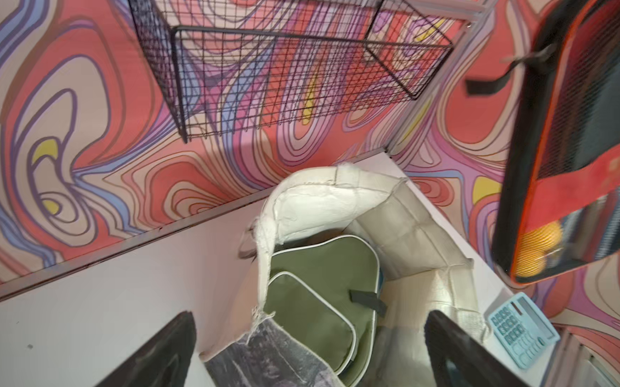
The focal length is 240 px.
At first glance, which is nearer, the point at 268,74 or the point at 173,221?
the point at 268,74

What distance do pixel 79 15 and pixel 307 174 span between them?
0.293 m

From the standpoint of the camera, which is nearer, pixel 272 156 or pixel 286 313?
pixel 286 313

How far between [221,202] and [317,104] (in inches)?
13.16

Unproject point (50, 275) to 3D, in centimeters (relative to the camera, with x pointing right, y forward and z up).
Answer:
(-47.5, 42.9, -14.0)

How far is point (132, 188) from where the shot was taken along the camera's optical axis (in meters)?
0.428

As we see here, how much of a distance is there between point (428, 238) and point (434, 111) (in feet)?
1.973

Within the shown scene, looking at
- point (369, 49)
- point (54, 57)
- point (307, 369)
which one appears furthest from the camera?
point (369, 49)

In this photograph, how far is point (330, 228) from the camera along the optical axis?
1.496 ft

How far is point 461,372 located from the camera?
74 millimetres

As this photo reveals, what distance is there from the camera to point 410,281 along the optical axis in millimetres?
404

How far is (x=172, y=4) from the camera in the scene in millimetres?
273

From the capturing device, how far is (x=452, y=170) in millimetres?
806

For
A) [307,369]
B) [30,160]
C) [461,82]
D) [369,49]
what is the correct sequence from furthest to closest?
[461,82]
[369,49]
[30,160]
[307,369]

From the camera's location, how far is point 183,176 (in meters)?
0.478

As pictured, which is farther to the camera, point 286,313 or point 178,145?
point 178,145

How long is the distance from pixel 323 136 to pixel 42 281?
2.129ft

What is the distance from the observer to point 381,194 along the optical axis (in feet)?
1.228

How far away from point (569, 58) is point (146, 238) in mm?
658

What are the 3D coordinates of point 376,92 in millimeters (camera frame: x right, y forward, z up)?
(188, 669, 268)

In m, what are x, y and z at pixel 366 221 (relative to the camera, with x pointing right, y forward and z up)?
(0.103, 0.432, -0.048)

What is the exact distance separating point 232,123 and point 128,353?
0.412m

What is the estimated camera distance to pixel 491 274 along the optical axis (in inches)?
27.94
